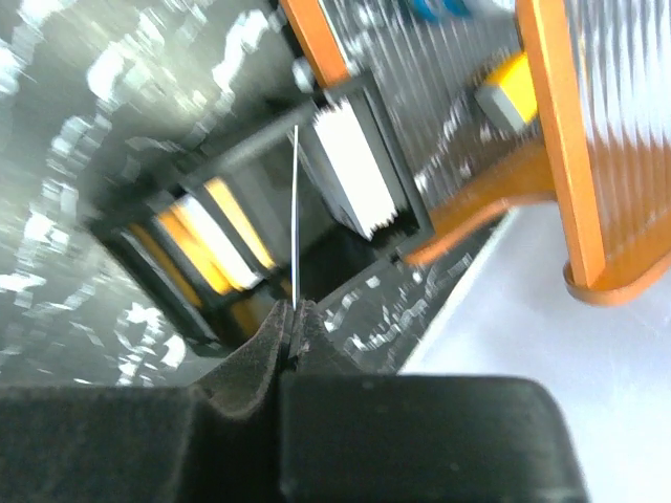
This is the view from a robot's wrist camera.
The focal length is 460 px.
Query: If I'm looking through this camera, how far away is pixel column 473, row 75 (centimeters)?
Result: 36.9
Query: If I'm looking through this camera, how far away is pixel column 409, row 132 (centimeters)?
Result: 36.1
Query: If I'm looking through this camera, how far away is pixel column 135, row 253 (centimeters)?
Result: 26.2
